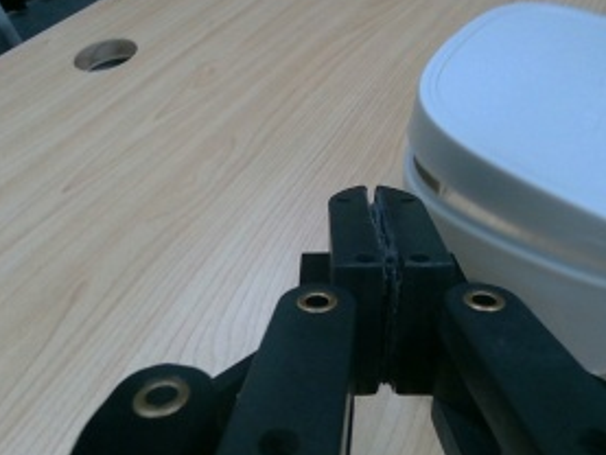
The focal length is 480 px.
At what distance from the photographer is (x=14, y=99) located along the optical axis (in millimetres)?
357

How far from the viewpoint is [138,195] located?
277 millimetres

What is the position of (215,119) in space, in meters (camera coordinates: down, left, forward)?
(-0.071, 0.057, 0.317)

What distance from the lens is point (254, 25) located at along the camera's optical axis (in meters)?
0.40

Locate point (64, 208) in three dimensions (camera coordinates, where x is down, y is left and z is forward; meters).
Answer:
(-0.010, 0.133, 0.276)

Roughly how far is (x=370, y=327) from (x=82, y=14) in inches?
18.24

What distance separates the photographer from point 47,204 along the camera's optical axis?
28.1cm

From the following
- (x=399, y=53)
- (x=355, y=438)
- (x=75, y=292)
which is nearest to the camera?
(x=355, y=438)

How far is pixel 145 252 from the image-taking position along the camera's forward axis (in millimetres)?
248

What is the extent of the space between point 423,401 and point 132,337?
12.9 cm

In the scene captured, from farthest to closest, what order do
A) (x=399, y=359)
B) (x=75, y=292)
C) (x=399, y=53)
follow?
1. (x=399, y=53)
2. (x=75, y=292)
3. (x=399, y=359)

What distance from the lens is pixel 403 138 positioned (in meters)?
0.28

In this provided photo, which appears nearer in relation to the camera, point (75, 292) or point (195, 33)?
point (75, 292)

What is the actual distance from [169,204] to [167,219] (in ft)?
0.04

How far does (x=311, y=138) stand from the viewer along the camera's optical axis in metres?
0.29

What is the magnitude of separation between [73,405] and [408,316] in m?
0.17

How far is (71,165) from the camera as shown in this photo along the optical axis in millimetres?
301

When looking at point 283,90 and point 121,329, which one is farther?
point 283,90

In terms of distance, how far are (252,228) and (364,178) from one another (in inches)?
2.69

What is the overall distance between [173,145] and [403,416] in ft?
0.69

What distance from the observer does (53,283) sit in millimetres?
242

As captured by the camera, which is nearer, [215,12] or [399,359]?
[399,359]

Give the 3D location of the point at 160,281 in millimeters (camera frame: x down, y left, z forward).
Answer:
(26, 68, 235)
